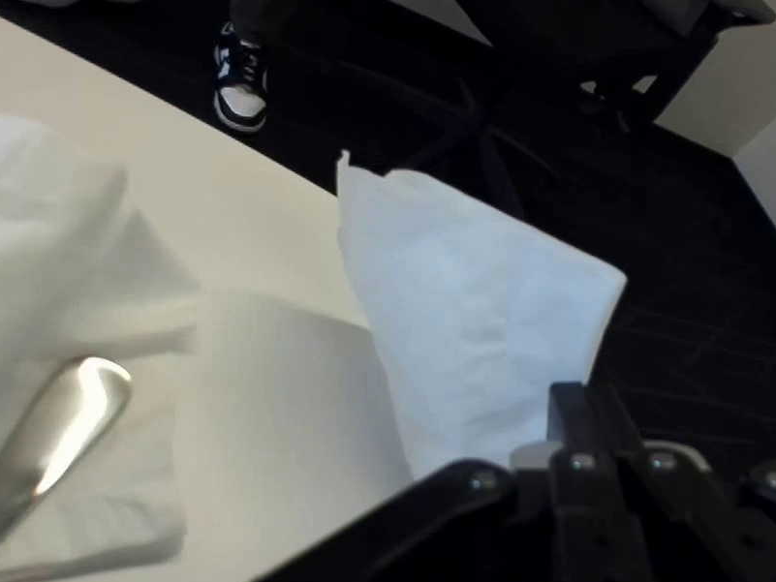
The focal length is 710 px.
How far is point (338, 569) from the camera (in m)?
0.10
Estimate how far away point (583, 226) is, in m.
2.18
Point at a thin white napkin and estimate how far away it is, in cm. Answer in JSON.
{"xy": [3, 272], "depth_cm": 14.6}
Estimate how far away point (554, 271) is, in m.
0.17
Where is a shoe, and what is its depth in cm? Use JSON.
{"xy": [239, 100], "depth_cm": 146.7}
